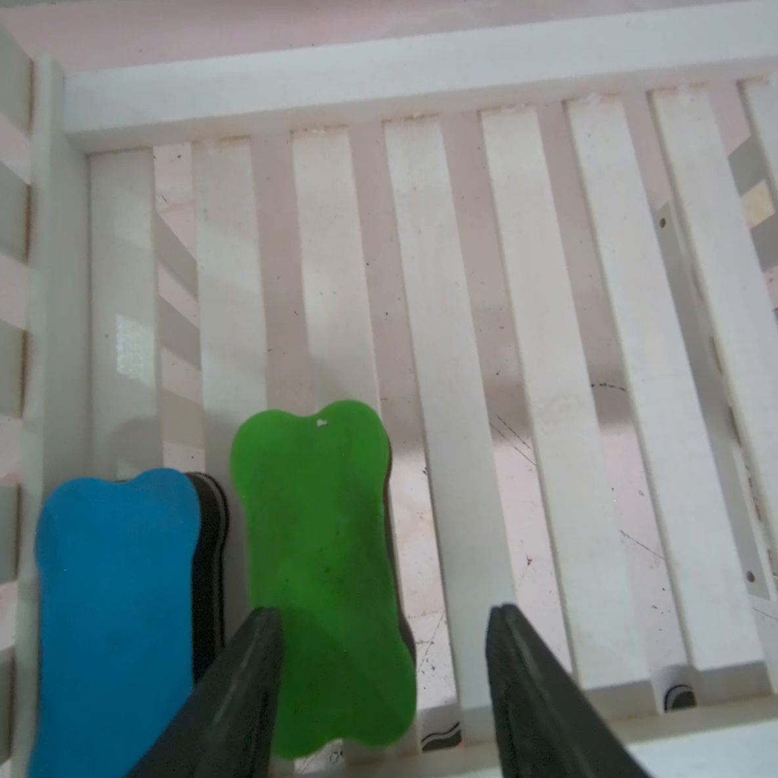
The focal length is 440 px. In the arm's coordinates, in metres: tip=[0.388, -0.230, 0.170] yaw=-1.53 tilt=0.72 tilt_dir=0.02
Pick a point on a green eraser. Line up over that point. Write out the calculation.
Green eraser: at (322, 544)
Spot straight below the gripper: (386, 630)
Offset right in the picture ≈ -0.014 m
Offset up in the picture ≈ 0.018 m
Picture right, in the arm's axes = (cos(yaw), sin(yaw)) = (cos(-1.53), sin(-1.53)) = (0.041, -0.999)
Picture up, in the arm's axes = (-sin(yaw), cos(yaw)) = (0.999, 0.041)
Move = offset right × picture right + offset up × picture up = -0.014 × (0.041, -0.999) + 0.018 × (0.999, 0.041) = (0.017, 0.015) m
Goal = tip + move = (0.388, -0.230) + (0.017, 0.015) = (0.405, -0.215) m
Distance to move = √(0.017² + 0.015²) = 0.023 m
Lined up before the move (within 0.02 m)? 0.023 ≥ 0.02, so no
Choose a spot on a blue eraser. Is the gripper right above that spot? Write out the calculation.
Blue eraser: at (112, 613)
Spot straight below the gripper: (386, 630)
Offset right in the picture ≈ -0.061 m
Offset up in the picture ≈ 0.003 m
Picture right, in the arm's axes = (cos(yaw), sin(yaw)) = (cos(-1.53), sin(-1.53)) = (0.041, -0.999)
Picture up, in the arm's axes = (-sin(yaw), cos(yaw)) = (0.999, 0.041)
Move = offset right × picture right + offset up × picture up = -0.061 × (0.041, -0.999) + 0.003 × (0.999, 0.041) = (0.000, 0.061) m
Goal = tip + move = (0.388, -0.230) + (0.000, 0.061) = (0.388, -0.169) m
Distance to move = √(0.000² + 0.061²) = 0.061 m
Lined up (within 0.02 m)? 0.061 ≥ 0.02, so no
